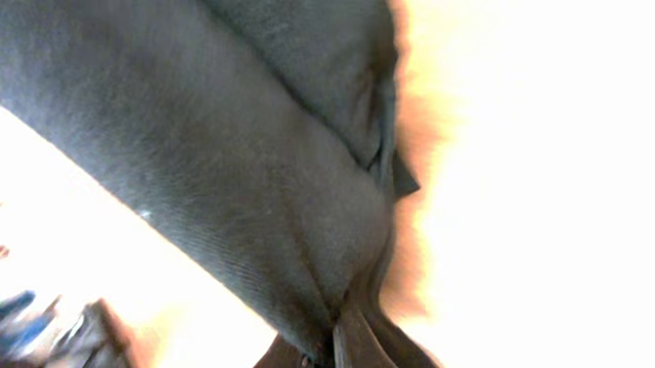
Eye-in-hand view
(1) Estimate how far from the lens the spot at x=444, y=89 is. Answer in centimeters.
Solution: 35.2 cm.
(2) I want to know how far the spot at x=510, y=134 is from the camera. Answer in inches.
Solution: 12.1 in.
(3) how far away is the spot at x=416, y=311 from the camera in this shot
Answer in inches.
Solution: 11.7 in.
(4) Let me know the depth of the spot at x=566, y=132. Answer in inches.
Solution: 11.2 in.
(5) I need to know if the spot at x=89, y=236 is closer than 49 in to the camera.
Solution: Yes.
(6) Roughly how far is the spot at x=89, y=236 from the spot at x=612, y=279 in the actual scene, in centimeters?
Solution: 71.7 cm.
